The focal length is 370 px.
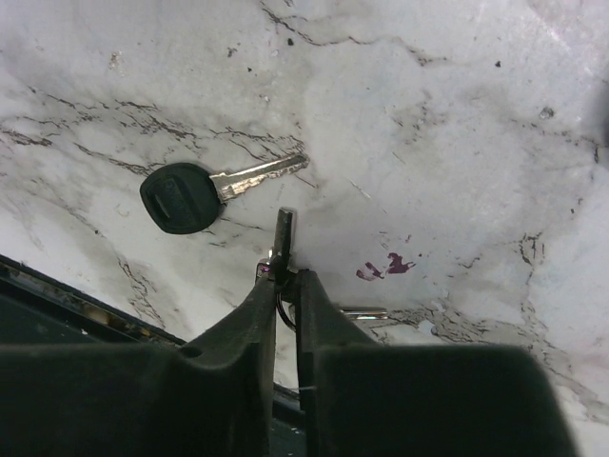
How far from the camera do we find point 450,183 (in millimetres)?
123

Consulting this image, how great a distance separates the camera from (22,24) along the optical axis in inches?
4.69

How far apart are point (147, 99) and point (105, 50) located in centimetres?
1.9

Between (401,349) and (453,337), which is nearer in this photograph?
(401,349)

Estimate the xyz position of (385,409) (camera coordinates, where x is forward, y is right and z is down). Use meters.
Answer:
(0.030, 0.006, 0.014)

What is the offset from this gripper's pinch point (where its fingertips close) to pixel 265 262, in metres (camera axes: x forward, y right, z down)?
(0.001, -0.011, -0.007)

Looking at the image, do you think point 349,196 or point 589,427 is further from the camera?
point 589,427

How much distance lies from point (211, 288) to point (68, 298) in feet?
0.273

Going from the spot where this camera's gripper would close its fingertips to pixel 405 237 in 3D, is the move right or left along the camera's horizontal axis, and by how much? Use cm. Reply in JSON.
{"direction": "right", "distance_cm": 4.1}

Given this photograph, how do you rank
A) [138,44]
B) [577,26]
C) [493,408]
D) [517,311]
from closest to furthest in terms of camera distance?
[493,408], [577,26], [138,44], [517,311]

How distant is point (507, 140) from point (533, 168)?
0.042ft

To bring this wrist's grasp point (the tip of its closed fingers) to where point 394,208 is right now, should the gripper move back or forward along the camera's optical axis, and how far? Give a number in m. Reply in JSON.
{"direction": "back", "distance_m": 0.019}

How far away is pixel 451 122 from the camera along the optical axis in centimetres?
11.3

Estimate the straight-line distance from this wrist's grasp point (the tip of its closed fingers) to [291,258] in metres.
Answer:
0.009

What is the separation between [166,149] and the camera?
13.3 cm

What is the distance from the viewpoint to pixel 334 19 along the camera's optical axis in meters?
0.105

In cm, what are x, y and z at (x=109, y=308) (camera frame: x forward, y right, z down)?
(18.5, -9.8, 3.9)

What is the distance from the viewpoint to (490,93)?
10.8 centimetres

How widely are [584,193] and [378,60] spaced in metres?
0.078

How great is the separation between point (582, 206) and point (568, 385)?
0.087 metres

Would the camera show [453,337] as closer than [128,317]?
Yes

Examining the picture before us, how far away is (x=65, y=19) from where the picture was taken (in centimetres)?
11.6

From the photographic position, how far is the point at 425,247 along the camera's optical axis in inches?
5.36

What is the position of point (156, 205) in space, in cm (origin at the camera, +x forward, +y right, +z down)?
(13.8, -5.6, -1.0)

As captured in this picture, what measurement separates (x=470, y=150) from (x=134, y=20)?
11.2 cm

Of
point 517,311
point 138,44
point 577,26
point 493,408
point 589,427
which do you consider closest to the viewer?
point 493,408

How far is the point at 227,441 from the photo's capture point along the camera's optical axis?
6.2 centimetres
